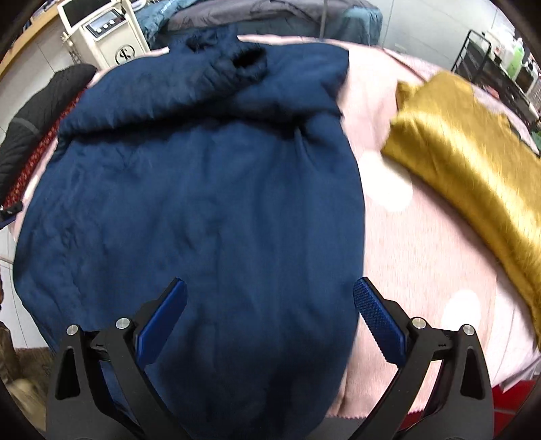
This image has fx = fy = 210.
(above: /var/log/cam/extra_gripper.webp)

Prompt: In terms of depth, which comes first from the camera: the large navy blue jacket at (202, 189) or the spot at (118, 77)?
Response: the large navy blue jacket at (202, 189)

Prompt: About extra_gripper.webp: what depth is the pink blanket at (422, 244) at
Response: 16.8cm

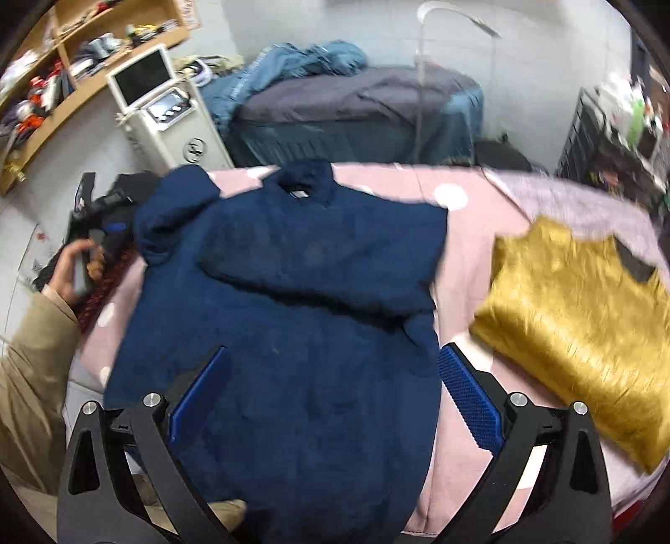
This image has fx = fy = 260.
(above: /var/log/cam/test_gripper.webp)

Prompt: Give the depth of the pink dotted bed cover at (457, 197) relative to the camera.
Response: 46.0cm

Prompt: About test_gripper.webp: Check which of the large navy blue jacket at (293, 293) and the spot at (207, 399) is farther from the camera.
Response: the large navy blue jacket at (293, 293)

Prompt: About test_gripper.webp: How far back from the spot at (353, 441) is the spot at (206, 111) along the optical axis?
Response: 80.3cm

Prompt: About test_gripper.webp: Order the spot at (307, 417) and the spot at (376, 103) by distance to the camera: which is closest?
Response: the spot at (307, 417)

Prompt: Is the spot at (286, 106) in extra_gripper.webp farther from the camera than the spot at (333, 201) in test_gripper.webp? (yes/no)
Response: no

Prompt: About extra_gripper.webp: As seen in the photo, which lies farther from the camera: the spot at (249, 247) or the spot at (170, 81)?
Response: the spot at (170, 81)

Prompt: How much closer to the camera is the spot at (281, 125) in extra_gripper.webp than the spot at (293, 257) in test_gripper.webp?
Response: 20.9cm

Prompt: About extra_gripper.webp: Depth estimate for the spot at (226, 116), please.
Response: 21.4cm

